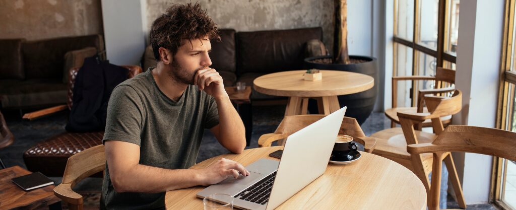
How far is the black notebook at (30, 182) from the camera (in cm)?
220.5
